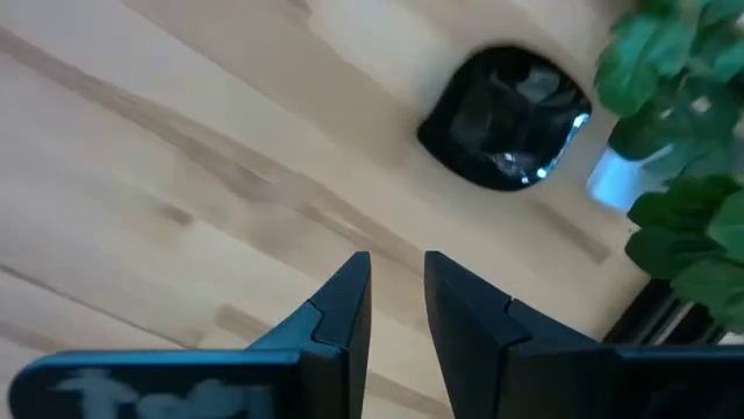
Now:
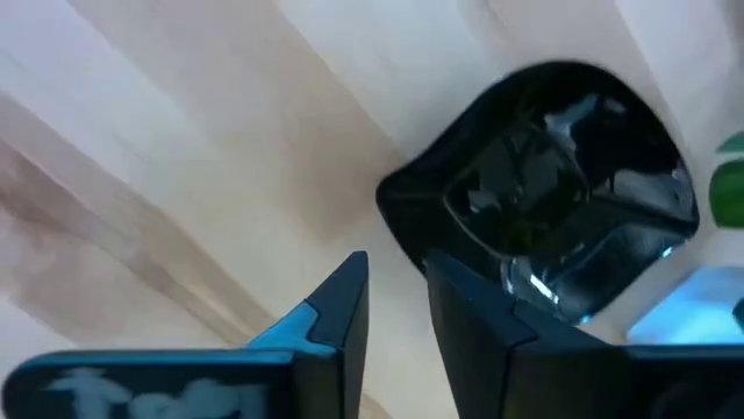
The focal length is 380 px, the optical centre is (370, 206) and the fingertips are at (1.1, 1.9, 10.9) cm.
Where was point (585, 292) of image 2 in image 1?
[528, 153]
